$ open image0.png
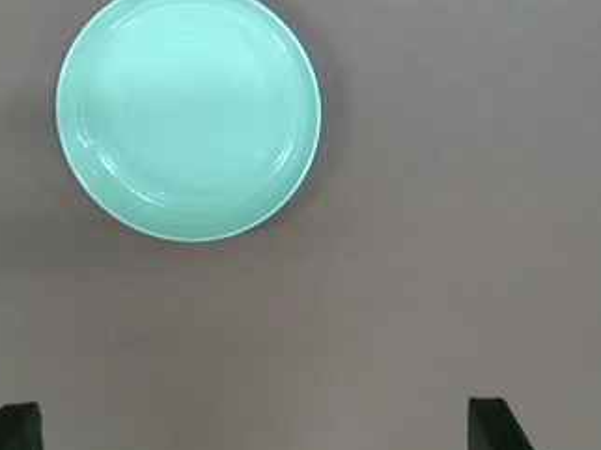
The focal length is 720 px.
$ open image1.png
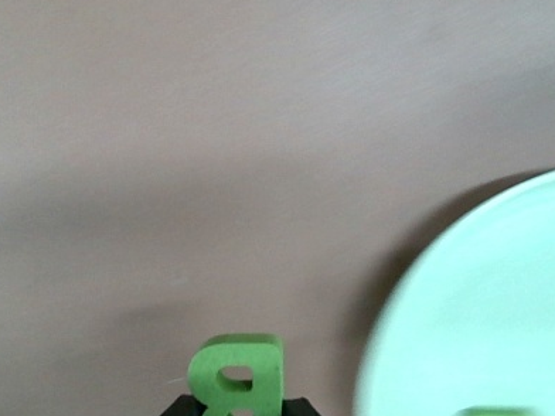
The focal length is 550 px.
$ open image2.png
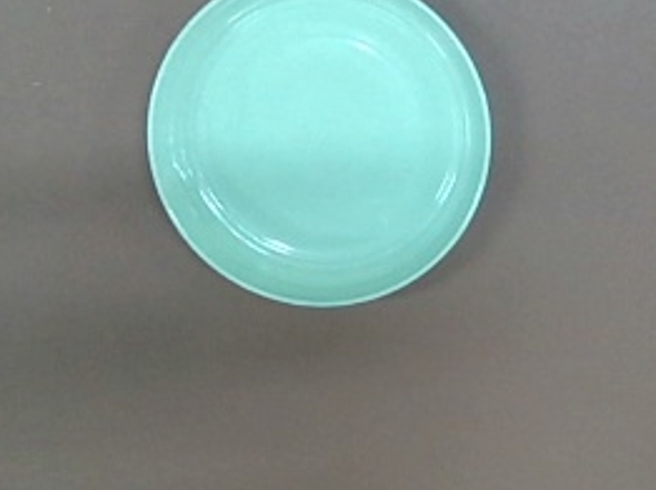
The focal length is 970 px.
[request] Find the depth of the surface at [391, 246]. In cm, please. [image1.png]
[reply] 23.5 cm from the camera.
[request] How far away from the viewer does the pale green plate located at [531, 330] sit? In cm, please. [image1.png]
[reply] About 23.7 cm from the camera.
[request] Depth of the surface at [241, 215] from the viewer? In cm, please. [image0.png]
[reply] Depth: 56.6 cm.
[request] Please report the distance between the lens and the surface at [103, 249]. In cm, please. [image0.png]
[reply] About 59.4 cm from the camera.
